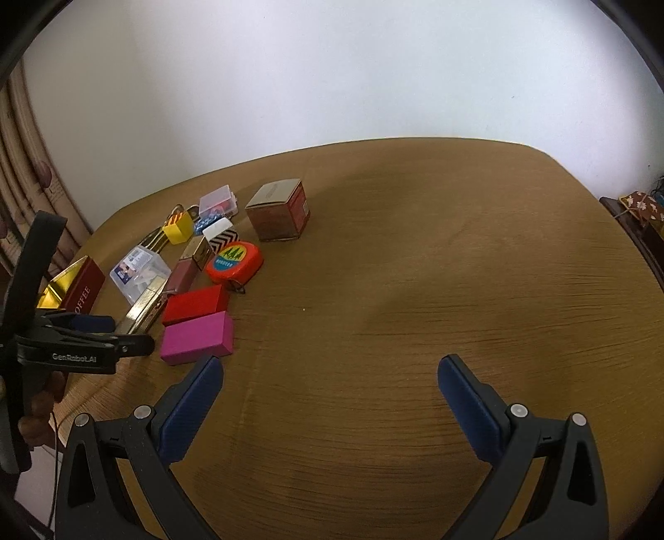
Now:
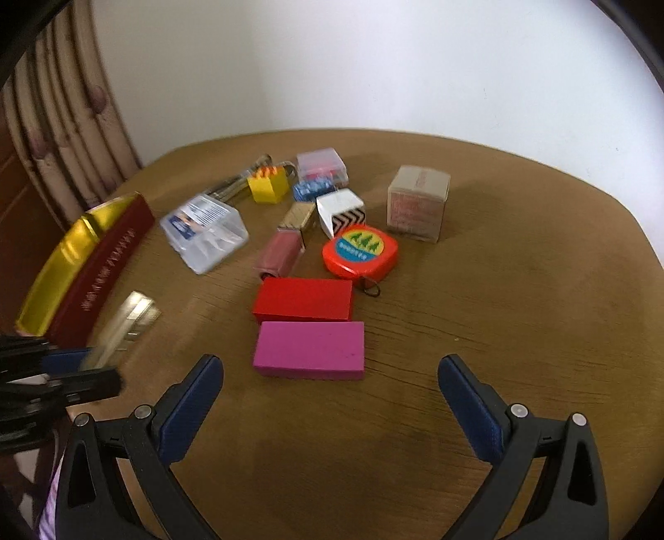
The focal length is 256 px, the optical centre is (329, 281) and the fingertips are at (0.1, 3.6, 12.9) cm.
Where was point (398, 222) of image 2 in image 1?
[262, 230]
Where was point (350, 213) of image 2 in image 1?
[223, 235]
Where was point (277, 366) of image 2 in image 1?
[174, 353]
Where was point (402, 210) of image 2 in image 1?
[260, 221]
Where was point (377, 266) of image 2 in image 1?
[240, 268]
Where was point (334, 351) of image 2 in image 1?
[205, 334]
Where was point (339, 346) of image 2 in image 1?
[209, 331]
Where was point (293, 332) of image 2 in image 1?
[184, 327]
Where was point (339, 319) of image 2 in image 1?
[210, 312]
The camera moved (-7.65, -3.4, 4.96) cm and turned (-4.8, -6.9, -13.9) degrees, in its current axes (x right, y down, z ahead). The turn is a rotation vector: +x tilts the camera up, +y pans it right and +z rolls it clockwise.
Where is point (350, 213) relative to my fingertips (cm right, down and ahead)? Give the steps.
Same point in image 1: (223, 235)
Lens distortion: too large to triangulate
Estimated depth: about 19.1 cm
Right of the camera = (x - centre x) * depth / focal length = (350 - 329) * 19.1 / 256 = 1.6 cm
Down from the camera = (y - centre y) * depth / focal length = (213 - 281) * 19.1 / 256 = -5.1 cm
Offset = (right, down, depth) - fingertips = (1.6, -5.1, 19.1) - (0.1, 3.6, 12.9) = (1.5, -8.7, 6.2) cm
Would the fingertips close on that exact spot? no
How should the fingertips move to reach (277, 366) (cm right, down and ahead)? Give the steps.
Same point in image 1: (174, 353)
Lens distortion: noticeable, but triangulation still works here
Corrected for the turn = (174, 353) rotated by (4.8, 6.9, 13.9) degrees = (206, 294)
Parallax in y = 294 - 366 = -72 px
Pixels from centre = 294 - 281 = 13 px
Depth = (focal length * move down - pixels from centre * move ahead) / parallax = (256 * (-3.4) - 13 * 4.96) / (-72) = (-870.4 - 64.48) / (-72) = -934.88 / (-72) = 13.0 cm
Right of the camera: about -2.8 cm
Down from the camera: about 4.6 cm
Offset = (right, down, depth) - fingertips = (-2.8, 4.6, 13.0) - (0.1, 3.6, 12.9) = (-2.9, 1.0, 0.1) cm
Would the fingertips close on that exact spot? maybe
